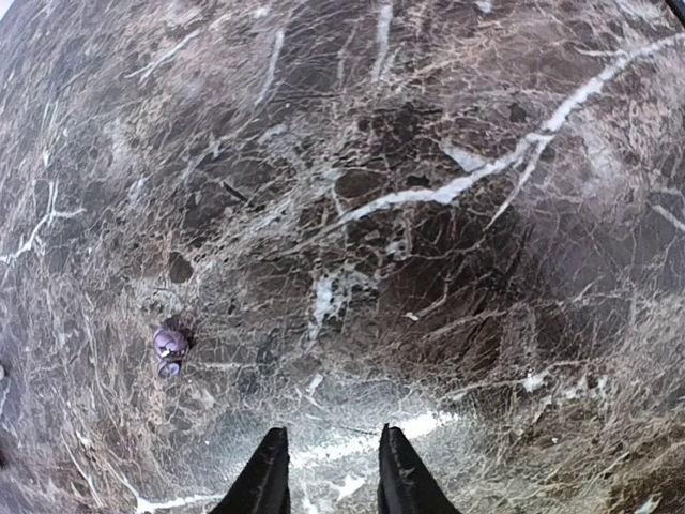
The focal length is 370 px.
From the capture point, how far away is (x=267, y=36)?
15.9 centimetres

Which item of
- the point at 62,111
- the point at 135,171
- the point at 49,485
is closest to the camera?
the point at 135,171

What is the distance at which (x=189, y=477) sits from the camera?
179mm

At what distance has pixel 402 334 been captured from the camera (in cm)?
14.4

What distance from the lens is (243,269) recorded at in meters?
0.164

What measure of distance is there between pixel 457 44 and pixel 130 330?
22.3 cm

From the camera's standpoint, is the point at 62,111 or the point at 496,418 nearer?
the point at 496,418

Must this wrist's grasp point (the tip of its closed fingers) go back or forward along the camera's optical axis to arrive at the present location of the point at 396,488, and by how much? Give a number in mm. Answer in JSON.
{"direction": "back", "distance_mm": 24}

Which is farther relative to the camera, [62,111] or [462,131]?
[62,111]

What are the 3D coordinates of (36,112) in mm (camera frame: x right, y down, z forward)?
(-250, -123, 224)

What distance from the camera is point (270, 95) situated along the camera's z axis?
0.520ft

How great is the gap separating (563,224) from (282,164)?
4.76 inches

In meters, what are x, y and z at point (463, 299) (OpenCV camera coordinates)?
(0.051, 0.016, 0.136)

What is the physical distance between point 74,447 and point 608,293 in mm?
359

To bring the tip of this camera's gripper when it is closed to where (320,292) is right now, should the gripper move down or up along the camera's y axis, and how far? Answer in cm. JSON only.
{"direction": "up", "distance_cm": 3.7}

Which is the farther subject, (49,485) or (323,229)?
(49,485)

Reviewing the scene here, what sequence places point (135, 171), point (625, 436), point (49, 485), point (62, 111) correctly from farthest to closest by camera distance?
point (49, 485) > point (62, 111) > point (135, 171) > point (625, 436)

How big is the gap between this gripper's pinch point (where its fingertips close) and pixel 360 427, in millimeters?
61

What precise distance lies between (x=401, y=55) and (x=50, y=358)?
1.006 ft

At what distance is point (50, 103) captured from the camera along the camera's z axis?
21.7 centimetres

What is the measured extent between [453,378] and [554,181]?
8.9 centimetres

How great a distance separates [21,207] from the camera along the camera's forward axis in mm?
228

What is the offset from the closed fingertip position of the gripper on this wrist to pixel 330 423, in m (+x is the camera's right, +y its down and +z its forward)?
(-0.001, 0.022, 0.060)

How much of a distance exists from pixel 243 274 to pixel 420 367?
0.286 feet

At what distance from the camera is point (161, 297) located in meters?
0.179

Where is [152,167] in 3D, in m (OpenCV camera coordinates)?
(-0.098, -0.049, 0.180)

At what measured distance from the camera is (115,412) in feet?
0.643
